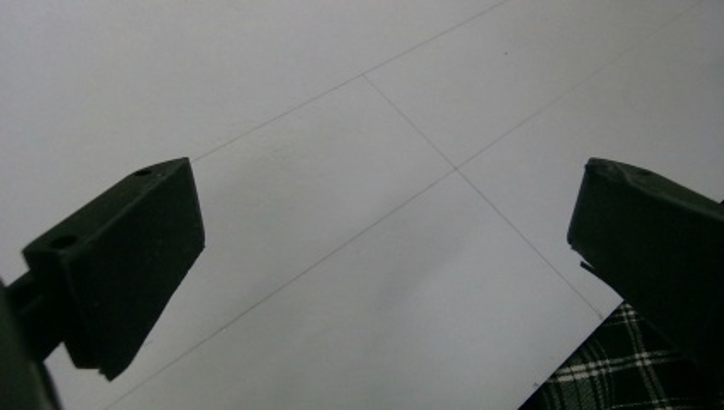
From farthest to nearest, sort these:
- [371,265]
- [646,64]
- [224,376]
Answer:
[646,64] > [371,265] > [224,376]

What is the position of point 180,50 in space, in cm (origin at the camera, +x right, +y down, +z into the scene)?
(-12.6, -10.7, 25.4)

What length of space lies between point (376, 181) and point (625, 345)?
0.487 ft

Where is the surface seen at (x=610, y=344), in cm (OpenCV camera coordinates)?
(12.0, 6.7, 17.8)

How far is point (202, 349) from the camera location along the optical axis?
169 mm

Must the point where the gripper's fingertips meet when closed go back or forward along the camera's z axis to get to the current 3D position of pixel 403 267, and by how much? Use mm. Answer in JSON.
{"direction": "forward", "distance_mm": 84}

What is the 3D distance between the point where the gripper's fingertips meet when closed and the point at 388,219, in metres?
0.097

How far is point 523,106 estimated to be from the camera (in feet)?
0.801

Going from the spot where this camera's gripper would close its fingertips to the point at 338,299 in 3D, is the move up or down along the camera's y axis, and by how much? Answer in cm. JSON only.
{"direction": "down", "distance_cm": 5.1}

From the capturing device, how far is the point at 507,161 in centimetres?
22.4

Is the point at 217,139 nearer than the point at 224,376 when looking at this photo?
No

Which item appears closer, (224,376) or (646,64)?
(224,376)

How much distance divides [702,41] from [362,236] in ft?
1.004

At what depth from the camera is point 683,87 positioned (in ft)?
0.849

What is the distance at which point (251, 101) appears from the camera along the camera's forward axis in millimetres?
236

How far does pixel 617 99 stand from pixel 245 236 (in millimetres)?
257

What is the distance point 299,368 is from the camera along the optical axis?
16.7 centimetres

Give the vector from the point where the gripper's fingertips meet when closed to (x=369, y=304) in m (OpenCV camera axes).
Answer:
(-0.001, 0.053, 0.074)

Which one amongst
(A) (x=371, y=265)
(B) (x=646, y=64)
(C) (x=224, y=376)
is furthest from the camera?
(B) (x=646, y=64)

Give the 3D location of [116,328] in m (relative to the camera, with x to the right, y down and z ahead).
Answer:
(-0.040, 0.020, 0.061)

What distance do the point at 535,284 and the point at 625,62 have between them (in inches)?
7.63

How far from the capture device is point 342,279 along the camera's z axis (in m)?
0.187

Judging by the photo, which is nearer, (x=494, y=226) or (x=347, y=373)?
(x=347, y=373)

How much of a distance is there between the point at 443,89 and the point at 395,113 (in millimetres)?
40

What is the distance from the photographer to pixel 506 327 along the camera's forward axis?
0.180m

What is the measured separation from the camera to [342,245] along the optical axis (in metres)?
0.195

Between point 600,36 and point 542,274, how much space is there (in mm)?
204
